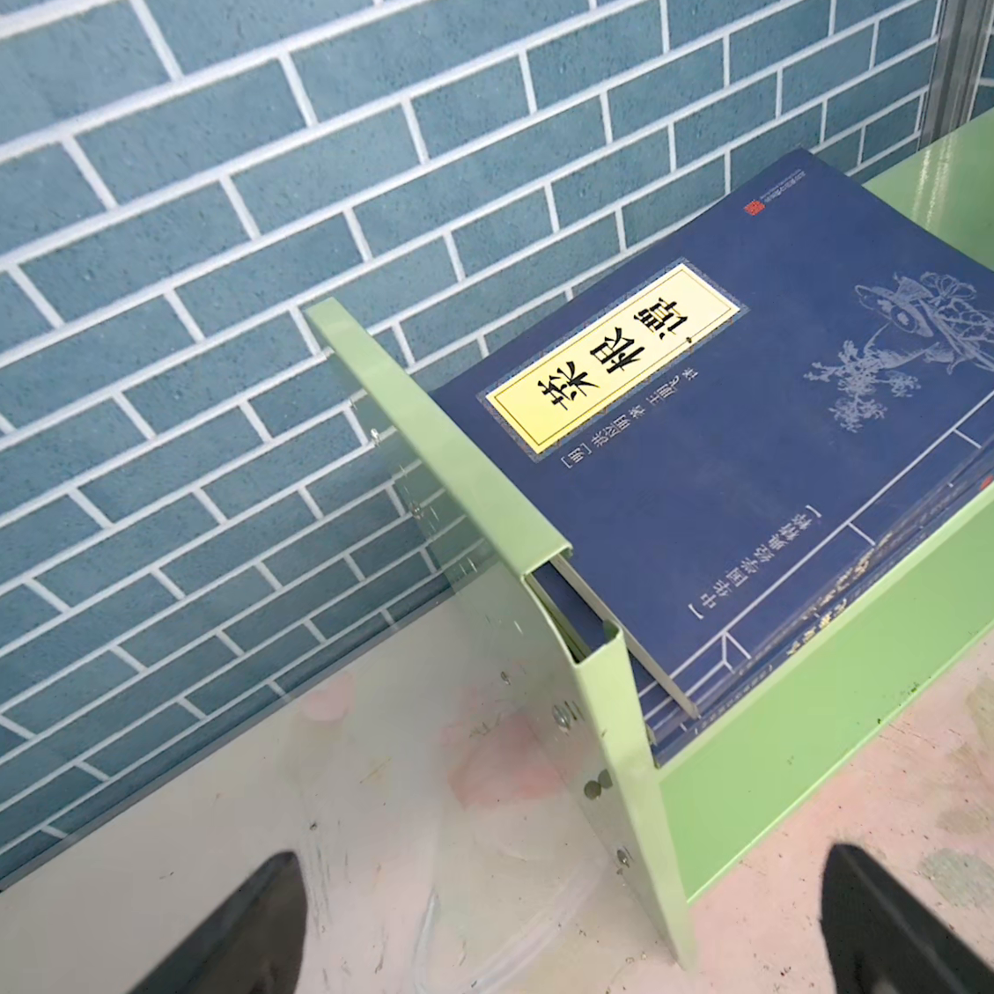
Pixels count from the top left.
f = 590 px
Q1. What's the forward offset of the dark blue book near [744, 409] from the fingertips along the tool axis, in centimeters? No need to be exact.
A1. 13

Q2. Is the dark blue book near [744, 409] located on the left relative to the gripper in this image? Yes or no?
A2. No.

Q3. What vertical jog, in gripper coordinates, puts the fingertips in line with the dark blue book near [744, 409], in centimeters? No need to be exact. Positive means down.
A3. -3

